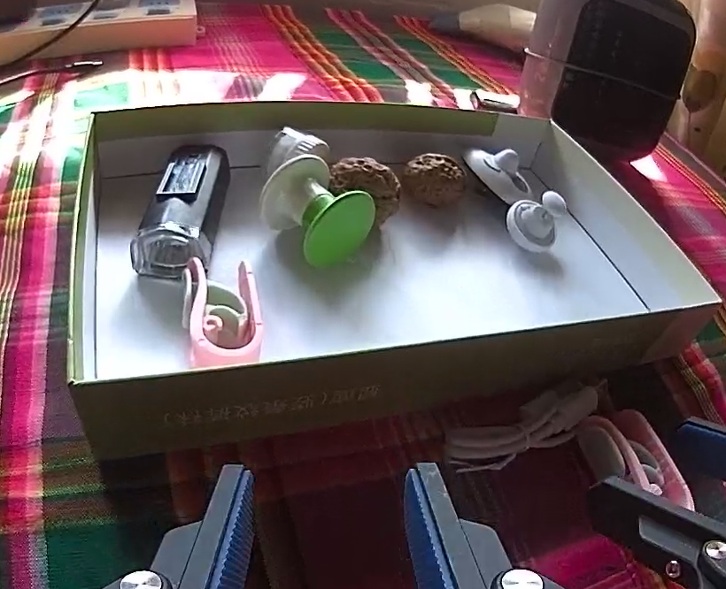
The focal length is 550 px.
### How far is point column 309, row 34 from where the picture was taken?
435 mm

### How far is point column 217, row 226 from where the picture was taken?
207 mm

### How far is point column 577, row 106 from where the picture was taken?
321 mm

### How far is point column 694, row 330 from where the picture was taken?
205 mm

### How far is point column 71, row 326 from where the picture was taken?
120 mm

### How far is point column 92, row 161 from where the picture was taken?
192 mm

